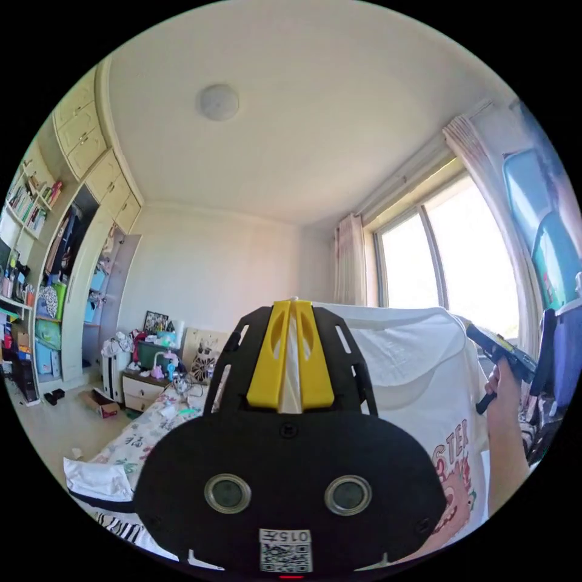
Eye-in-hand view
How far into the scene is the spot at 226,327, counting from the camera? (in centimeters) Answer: I'd estimate 193.0 centimeters.
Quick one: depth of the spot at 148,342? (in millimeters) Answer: About 1296 millimeters.
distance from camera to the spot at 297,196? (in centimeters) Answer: Maybe 209.7 centimeters.
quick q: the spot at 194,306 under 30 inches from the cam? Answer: no
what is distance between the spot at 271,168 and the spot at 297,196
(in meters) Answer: That's roughly 0.544 meters.
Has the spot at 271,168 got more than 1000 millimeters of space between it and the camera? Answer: yes
